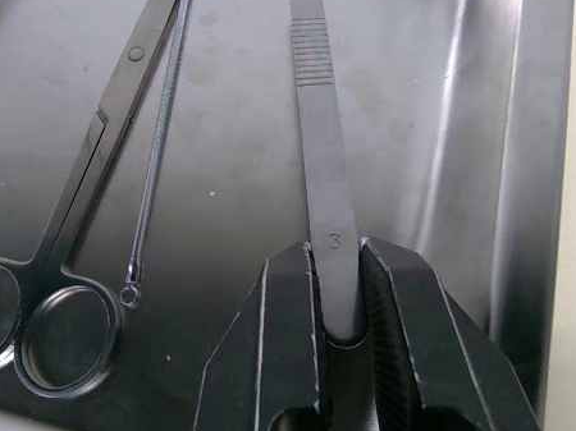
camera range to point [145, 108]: 5.2 inches
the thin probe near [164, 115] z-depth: 5.2 inches
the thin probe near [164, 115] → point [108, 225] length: 1.3 inches
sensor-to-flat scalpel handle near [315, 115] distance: 4.9 inches
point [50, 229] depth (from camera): 4.7 inches
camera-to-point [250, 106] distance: 5.1 inches
